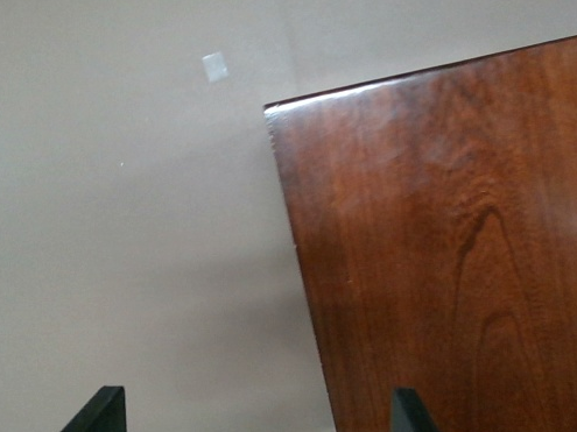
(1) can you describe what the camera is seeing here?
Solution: a glossy reddish-brown wooden panel or tabletop with visible grain fills much of the right side, set at a tilt against a plain greyish surface. there's a small pale square patch on the grey area near the top. two dark gripper tips poke in at the bottom edge, and they don't appear to be holding anything.
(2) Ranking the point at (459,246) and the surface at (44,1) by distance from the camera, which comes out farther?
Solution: the surface at (44,1)
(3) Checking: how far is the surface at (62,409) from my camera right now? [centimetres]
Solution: 61.5 centimetres
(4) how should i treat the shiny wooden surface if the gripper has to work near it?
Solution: move gently and keep hard edges from dragging across it, since the glossy finish could scratch.
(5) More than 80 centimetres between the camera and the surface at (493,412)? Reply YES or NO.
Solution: NO
